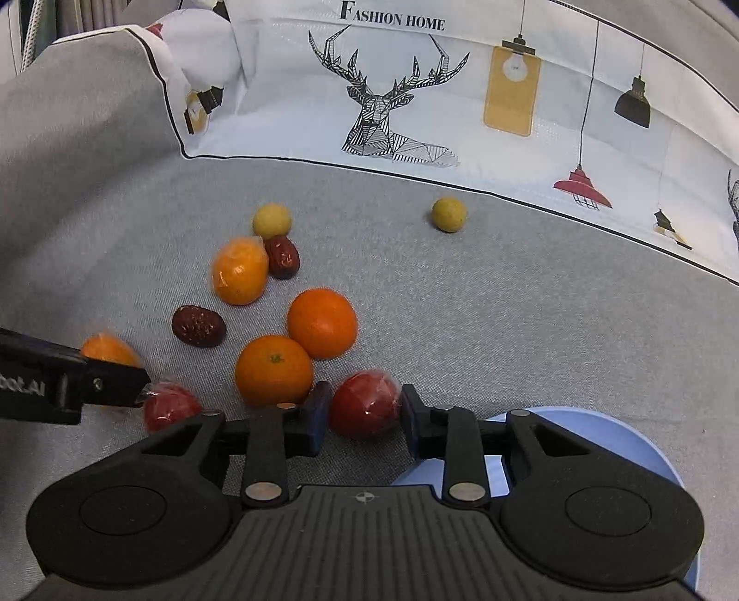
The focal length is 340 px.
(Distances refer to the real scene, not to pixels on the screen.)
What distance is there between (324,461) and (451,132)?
1.184 ft

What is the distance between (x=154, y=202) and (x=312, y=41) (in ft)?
0.870

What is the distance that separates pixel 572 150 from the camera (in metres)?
0.333

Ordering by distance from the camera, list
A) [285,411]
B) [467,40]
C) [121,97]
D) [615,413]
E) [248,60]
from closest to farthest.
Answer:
[285,411]
[615,413]
[121,97]
[467,40]
[248,60]

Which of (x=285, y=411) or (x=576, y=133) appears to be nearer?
(x=285, y=411)

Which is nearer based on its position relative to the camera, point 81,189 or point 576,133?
point 81,189

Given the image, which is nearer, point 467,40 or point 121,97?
point 121,97

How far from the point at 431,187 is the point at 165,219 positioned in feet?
0.790

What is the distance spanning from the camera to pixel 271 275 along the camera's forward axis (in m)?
0.221

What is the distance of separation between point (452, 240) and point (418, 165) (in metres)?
0.118

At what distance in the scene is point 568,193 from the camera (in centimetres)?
32.2

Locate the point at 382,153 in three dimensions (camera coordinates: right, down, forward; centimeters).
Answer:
(1.7, -16.3, 33.6)

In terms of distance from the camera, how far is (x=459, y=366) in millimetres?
188

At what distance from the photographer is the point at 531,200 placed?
305mm

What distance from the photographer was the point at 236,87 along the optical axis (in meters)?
0.355

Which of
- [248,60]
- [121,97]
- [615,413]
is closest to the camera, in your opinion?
[615,413]

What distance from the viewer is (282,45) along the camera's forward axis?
323 millimetres

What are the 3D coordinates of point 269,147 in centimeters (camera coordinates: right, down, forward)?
(-10.7, -17.8, 34.0)

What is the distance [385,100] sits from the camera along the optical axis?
0.357 meters

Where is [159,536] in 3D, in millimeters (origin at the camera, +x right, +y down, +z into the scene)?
(-34, 38, 40)

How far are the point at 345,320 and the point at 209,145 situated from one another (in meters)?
0.312

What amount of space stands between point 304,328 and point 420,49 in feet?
1.207

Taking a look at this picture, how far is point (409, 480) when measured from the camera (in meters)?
0.115
